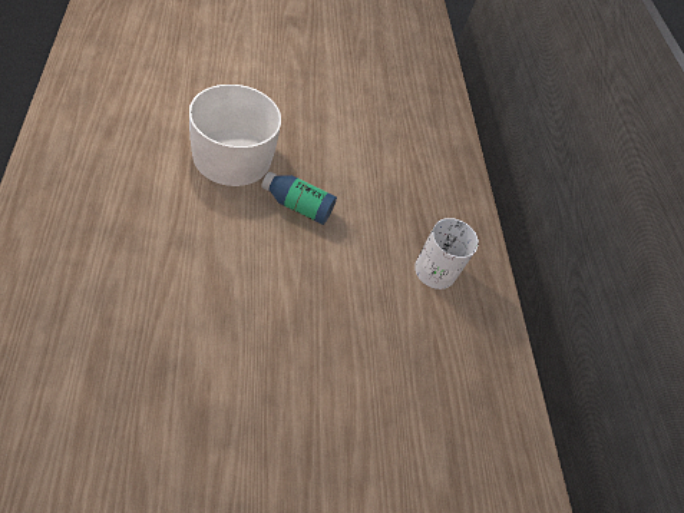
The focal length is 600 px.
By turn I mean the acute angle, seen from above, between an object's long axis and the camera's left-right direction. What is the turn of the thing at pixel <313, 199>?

About 24 deg

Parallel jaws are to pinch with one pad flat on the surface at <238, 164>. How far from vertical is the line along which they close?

About 87 deg

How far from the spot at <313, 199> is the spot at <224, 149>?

About 16 cm

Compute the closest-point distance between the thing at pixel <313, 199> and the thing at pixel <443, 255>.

About 16 cm

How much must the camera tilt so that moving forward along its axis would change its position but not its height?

About 54 deg

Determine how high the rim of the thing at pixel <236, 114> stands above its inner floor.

About 10 cm

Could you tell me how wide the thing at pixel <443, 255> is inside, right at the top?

About 7 cm

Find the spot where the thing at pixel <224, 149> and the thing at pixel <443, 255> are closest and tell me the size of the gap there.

About 29 cm

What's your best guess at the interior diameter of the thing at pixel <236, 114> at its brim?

About 14 cm

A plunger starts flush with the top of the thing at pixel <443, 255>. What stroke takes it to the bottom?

About 9 cm

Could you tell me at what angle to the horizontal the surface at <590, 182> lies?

About 90 deg

